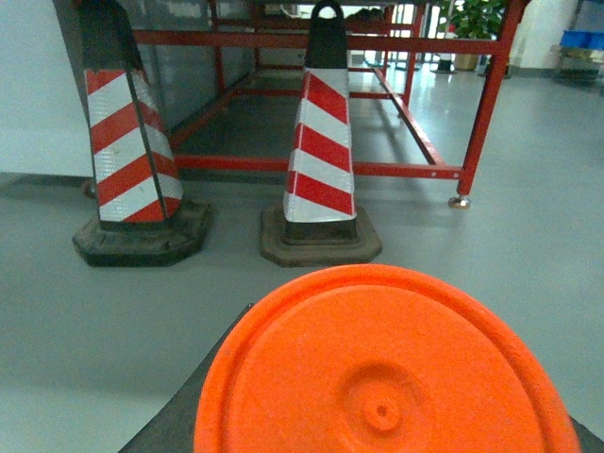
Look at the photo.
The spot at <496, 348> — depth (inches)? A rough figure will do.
3 in.
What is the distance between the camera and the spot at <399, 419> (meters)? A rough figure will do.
0.08 m.
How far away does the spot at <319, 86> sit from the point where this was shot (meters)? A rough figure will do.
0.96 m.
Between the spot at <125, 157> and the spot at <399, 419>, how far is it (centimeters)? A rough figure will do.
107 cm.
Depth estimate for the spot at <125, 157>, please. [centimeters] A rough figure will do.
100 cm.
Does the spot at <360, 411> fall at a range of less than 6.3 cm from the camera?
No.
